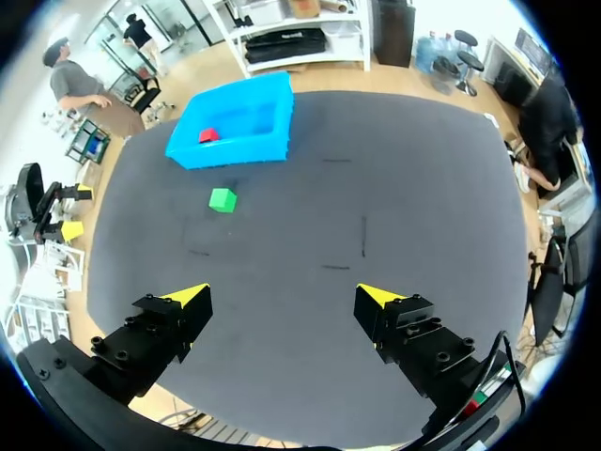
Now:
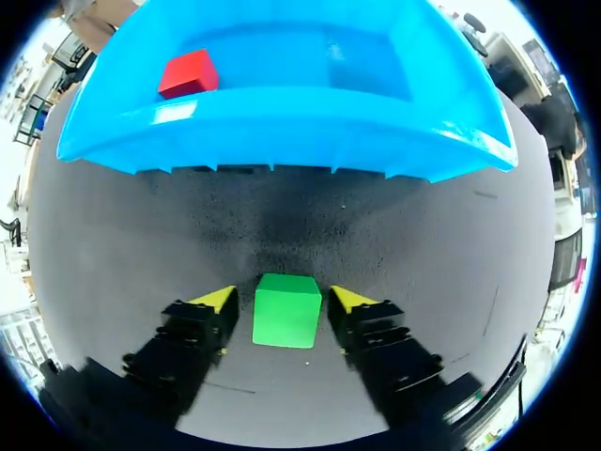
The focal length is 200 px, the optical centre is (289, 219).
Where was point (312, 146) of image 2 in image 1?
[231, 154]
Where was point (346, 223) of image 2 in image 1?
[249, 178]
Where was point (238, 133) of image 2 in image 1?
[213, 152]
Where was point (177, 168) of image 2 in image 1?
[204, 167]
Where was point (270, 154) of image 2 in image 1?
[226, 159]
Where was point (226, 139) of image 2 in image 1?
[212, 154]
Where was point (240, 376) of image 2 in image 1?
[206, 243]
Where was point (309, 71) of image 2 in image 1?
[248, 131]
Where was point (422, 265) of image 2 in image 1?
[279, 192]
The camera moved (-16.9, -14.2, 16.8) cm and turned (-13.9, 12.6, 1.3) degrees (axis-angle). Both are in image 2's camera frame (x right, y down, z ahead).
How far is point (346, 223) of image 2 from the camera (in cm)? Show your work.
Match in image 1: (249, 178)
Lens distortion: small
With the camera's turn undone = (249, 178) rotated by (13.9, -12.6, -1.3) degrees = (192, 120)
Shift in x = 192 - 346 = -154 px
Pixels from centre = 192 - 289 = -97 px
Depth = (focal length * move right - pixels from centre * move ahead) / shift = (200 * (-16.9) - (-97) * 16.8) / (-154) = (-3380 - (-1629.6)) / (-154) = -1750.4 / (-154) = 11.4 cm
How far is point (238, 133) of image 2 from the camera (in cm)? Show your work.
Match in image 1: (213, 152)
Lens distortion: too large to triangulate
Depth: about 6.2 cm
